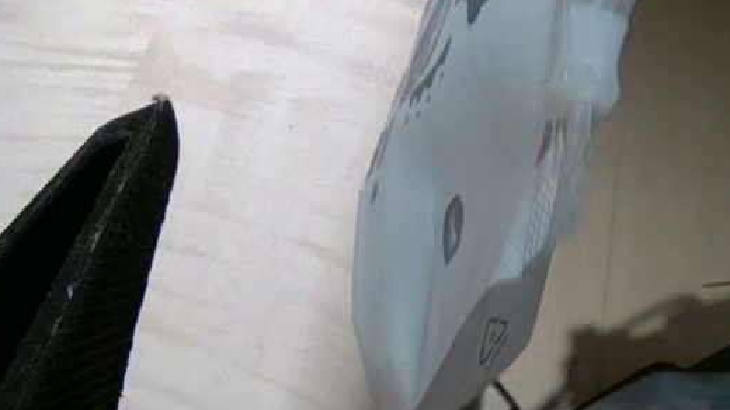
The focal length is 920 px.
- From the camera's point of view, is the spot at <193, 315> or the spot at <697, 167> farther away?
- the spot at <697, 167>
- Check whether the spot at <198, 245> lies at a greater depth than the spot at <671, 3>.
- no
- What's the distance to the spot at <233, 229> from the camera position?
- 342 mm
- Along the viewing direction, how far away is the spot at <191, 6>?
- 410 mm
